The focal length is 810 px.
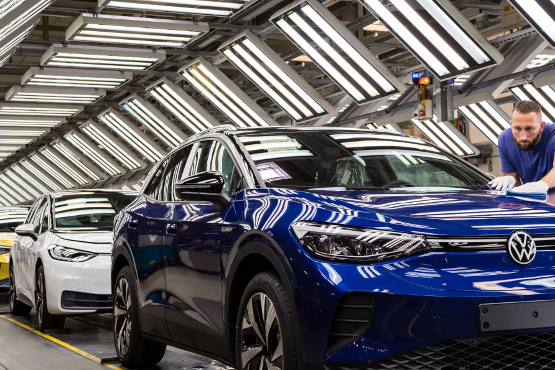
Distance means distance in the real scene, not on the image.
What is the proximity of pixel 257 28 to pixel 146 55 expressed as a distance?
89.8 inches

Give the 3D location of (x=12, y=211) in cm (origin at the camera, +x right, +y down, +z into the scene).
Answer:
(-508, 50, 1562)

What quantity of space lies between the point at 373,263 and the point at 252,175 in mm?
1335

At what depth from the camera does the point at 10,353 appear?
308 inches

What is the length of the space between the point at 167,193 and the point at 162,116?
16586mm

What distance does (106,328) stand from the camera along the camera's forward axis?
1001cm

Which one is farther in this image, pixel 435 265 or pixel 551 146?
pixel 551 146

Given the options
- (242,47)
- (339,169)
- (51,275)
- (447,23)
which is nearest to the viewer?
(339,169)

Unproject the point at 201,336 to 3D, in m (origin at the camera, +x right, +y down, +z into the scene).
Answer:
(-0.46, 0.91, 4.91)

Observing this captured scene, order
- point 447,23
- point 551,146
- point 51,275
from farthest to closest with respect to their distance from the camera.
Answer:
point 447,23
point 51,275
point 551,146

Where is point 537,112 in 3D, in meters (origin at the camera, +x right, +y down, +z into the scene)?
(1.89, -0.53, 5.91)

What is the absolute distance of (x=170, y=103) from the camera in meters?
20.6

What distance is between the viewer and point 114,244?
6742mm

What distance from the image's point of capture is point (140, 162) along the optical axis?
2663 cm

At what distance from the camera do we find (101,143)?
27726 millimetres

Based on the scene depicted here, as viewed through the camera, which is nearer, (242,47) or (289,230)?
(289,230)

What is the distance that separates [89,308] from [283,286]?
5487mm

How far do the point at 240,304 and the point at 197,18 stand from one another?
40.9 ft

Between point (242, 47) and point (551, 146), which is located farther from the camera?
point (242, 47)

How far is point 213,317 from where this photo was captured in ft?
15.4

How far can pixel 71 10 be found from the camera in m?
15.6

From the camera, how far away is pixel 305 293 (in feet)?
11.8

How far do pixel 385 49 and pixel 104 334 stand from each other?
460 inches
